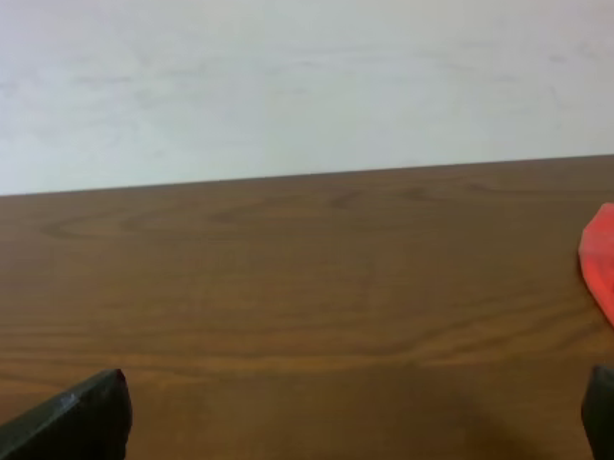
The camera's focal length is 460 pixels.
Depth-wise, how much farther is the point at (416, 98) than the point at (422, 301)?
18.8 cm.
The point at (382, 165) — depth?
60.3 cm.
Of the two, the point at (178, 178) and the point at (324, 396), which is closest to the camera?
The point at (324, 396).
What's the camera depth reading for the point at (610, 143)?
57.0 cm.
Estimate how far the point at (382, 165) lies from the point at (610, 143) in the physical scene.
30.2 cm.
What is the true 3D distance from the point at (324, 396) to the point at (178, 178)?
41.2 cm.
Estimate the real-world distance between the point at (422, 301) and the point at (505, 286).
7.2 cm.
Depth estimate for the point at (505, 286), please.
37.2 cm.
